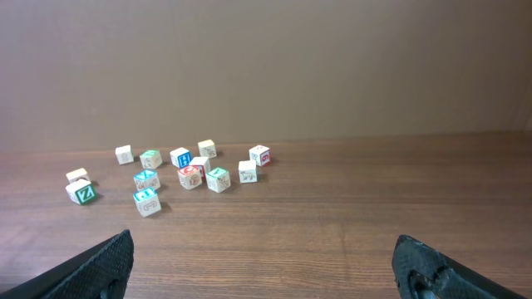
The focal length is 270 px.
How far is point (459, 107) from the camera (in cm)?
56.8
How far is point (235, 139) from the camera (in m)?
0.643
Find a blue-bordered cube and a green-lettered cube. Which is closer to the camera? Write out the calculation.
Blue-bordered cube: at (179, 154), depth ~ 54.1 cm
Green-lettered cube: at (80, 189), depth ~ 45.5 cm
Compare the depths: 45.5 < 54.1
Closer: green-lettered cube
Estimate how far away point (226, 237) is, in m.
0.361
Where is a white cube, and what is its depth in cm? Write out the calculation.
Location: (146, 198)
Edge pixels: (142, 190), (152, 214)
Apparent size = sqrt((152 - 142)**2 + (214 - 190)**2) = 26 px
Real size ~ 4.0 cm
Depth = focal length * real size / apparent size = 270 * 4.0 / 26 = 41.5 cm
